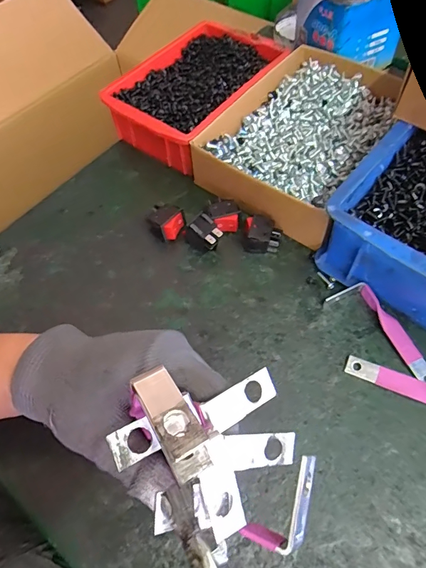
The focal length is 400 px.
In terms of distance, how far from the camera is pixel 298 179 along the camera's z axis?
409mm

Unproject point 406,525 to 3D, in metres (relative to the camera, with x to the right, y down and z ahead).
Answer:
(0.133, 0.166, 0.277)

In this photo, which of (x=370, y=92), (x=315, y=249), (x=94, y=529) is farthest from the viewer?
(x=370, y=92)

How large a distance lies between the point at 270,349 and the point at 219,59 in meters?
0.355

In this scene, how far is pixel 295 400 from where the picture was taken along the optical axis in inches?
12.75

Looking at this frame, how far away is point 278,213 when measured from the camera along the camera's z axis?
1.271ft

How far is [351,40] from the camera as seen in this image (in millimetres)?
459

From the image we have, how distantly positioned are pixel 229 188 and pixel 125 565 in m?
0.328

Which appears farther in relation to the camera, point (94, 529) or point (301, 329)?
point (301, 329)

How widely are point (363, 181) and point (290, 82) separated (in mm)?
203

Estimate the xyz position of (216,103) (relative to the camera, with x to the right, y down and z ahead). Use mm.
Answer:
(3, -193, 431)

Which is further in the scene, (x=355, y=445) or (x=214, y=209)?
(x=214, y=209)

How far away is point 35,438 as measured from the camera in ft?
1.035

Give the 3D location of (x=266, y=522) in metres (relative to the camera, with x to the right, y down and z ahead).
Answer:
(0.037, 0.166, 0.282)

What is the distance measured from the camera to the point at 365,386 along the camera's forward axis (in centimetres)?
32.7

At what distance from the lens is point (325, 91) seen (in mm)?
465

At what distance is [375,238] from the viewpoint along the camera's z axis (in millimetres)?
302

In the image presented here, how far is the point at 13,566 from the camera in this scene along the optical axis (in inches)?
11.93

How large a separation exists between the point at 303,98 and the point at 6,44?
2.006 feet

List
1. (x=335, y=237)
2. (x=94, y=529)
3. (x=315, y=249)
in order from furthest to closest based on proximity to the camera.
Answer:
(x=315, y=249) > (x=335, y=237) > (x=94, y=529)

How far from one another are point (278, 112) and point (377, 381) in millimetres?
305

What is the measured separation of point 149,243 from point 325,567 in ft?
0.991

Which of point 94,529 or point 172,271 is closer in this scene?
point 94,529
